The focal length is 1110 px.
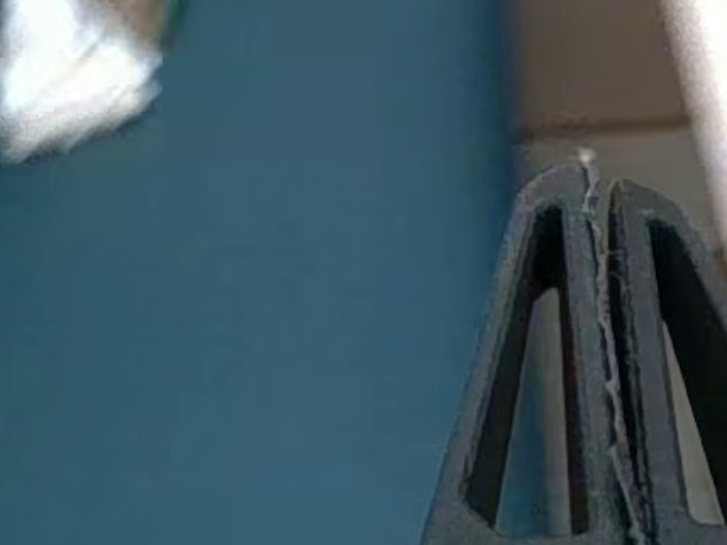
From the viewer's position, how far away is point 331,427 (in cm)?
71.4

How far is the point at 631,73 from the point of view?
1.619 meters

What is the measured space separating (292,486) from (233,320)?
15.4cm

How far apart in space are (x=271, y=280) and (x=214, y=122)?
21.3 cm

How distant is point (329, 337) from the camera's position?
77.1 cm

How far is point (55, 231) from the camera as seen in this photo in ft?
2.927

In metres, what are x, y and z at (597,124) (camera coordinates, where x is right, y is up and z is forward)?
(0.364, 0.230, 1.687)

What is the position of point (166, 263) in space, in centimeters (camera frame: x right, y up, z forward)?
(-14.3, 0.7, 84.9)

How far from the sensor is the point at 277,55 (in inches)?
40.93

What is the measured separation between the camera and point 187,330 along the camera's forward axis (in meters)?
0.795

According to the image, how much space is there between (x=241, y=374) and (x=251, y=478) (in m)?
0.088

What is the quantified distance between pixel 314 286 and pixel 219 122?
0.232 meters

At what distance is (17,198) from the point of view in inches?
36.51

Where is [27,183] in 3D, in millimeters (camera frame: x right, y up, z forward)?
(-271, 73, 941)

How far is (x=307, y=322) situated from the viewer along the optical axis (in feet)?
2.575

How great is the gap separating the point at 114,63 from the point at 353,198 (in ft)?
0.878

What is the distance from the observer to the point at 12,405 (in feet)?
2.513
